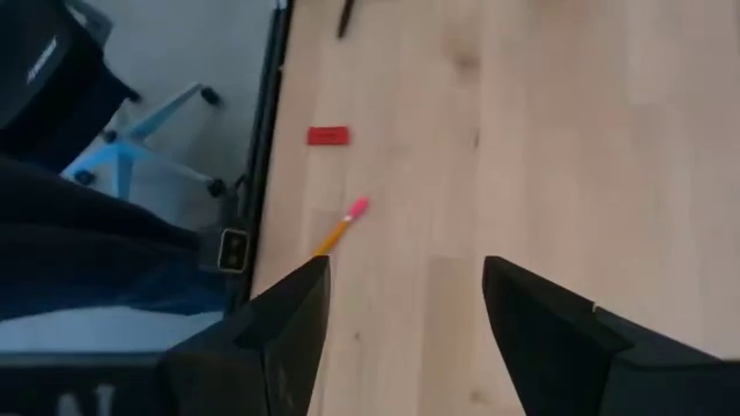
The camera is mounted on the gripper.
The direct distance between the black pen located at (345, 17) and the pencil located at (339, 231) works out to 263 mm.
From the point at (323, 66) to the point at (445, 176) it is 204 mm.
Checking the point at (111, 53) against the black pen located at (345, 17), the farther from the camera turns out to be the point at (111, 53).
